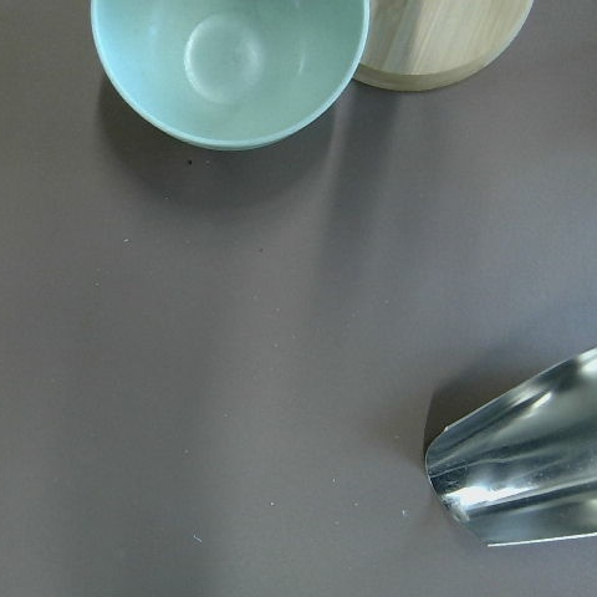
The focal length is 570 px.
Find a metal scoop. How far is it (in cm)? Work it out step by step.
Position in the image: (540, 459)
Edge pixels: (528, 378), (548, 541)
Size in pixels = sqrt((548 - 528)^2 + (541 - 378)^2) = 164 px
Physical size: about 9.3 cm
Depth = focal length * physical size / size in pixels = 570 * 9.3 / 164 = 32.3 cm
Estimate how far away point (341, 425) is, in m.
0.34
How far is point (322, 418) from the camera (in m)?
0.34
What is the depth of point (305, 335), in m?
0.34
